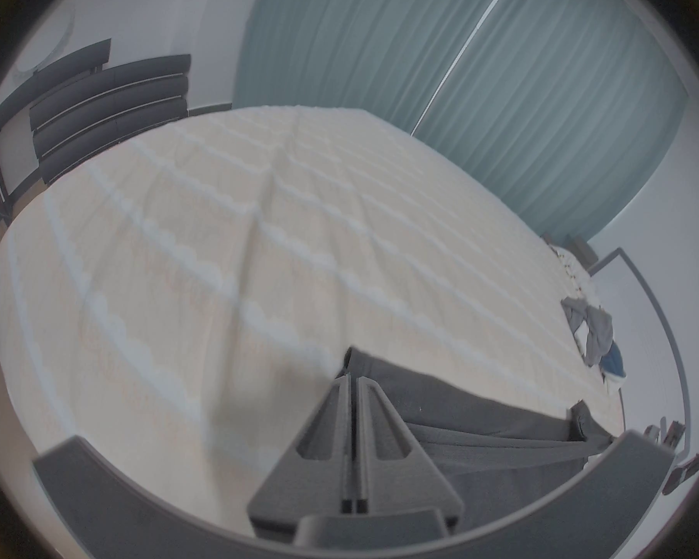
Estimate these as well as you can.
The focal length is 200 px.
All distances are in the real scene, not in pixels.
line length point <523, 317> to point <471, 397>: 238 mm
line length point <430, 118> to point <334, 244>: 1376 mm
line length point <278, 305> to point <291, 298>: 12 mm
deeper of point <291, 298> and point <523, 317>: Point <523, 317>
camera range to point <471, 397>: 150 mm
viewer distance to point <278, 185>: 226 mm
